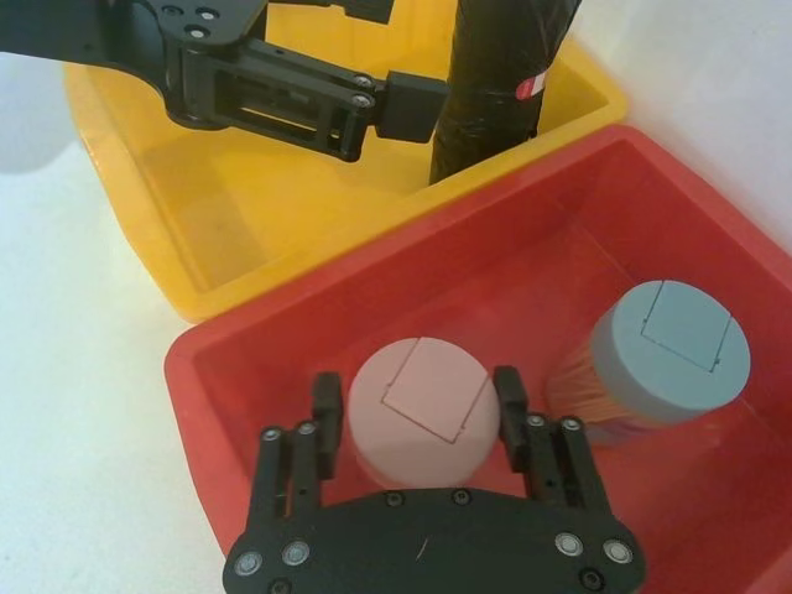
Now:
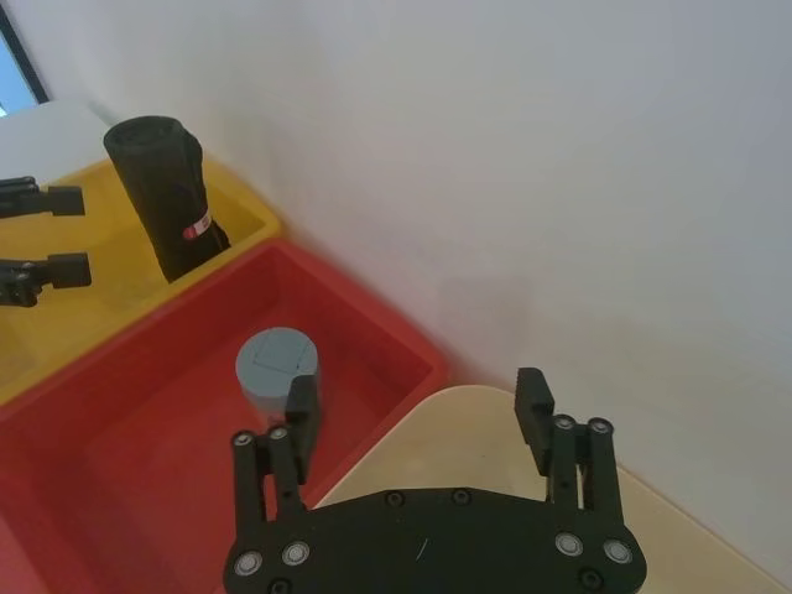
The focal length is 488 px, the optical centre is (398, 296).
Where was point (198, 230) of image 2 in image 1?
[534, 88]
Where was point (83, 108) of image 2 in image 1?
out of view
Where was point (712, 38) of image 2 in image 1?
out of view
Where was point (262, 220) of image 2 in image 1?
[605, 97]
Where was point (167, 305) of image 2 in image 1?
[470, 198]
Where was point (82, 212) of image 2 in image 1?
[385, 20]
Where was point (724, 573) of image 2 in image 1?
out of view
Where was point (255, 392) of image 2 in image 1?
[648, 388]
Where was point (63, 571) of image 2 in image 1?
hidden
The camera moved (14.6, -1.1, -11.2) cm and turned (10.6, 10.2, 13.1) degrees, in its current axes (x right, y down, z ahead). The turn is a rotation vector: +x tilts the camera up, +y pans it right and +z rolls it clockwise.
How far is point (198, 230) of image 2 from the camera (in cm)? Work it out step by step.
Same point in image 1: (534, 88)
Lens distortion: small
Without the rotation = (534, 88) rotated by (-10.6, -10.2, -13.1) degrees = (403, 178)
Parallax in x = 403 - 198 = 205 px
Pixels from centre = 403 - 398 = 5 px
Depth = (focal length * move right - pixels from centre * move ahead) / parallax = (488 * 14.6 - 5 * (-11.2)) / 205 = (7124.8 - (-56)) / 205 = 7180.8 / 205 = 35.0 cm
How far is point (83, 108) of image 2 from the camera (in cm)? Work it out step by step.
Same point in image 1: out of view, so can't triangulate
Depth by eye: about 60.5 cm
